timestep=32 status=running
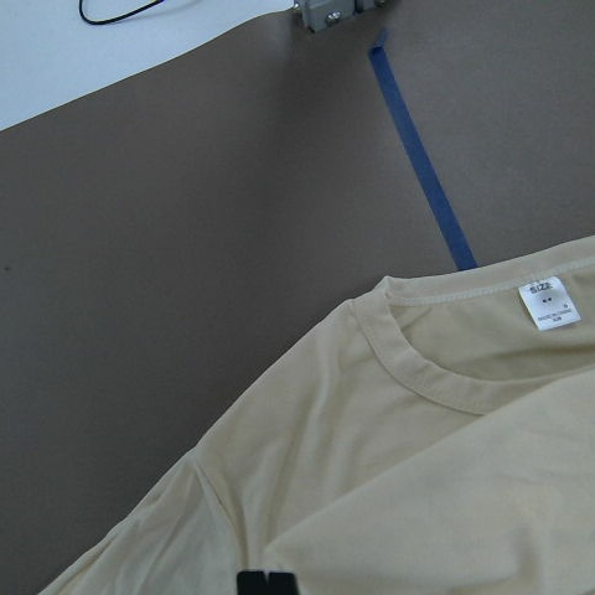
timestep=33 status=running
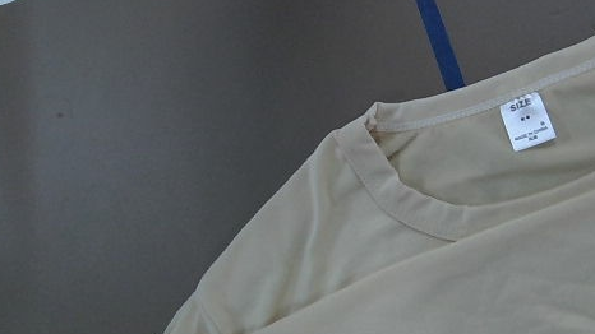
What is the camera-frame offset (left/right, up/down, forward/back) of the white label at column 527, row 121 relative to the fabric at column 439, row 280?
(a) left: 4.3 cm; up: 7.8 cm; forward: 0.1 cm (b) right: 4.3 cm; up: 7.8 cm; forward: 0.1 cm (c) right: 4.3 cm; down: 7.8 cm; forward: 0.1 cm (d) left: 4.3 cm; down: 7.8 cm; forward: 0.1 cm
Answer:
(b)
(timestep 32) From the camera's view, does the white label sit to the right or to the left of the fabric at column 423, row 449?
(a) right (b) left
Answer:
(a)
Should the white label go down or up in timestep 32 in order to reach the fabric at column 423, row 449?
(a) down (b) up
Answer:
(a)
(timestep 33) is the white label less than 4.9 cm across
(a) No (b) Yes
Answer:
(b)
